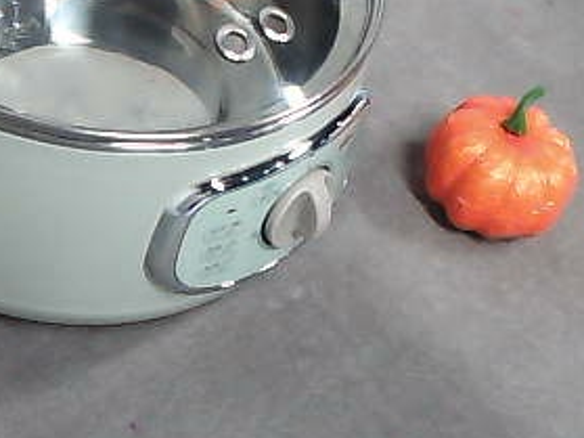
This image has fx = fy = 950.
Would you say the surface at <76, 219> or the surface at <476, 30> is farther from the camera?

The surface at <476, 30>.

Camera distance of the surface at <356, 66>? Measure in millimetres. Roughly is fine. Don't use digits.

Three hundred eighty-eight millimetres.

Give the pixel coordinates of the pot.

<49, 177>

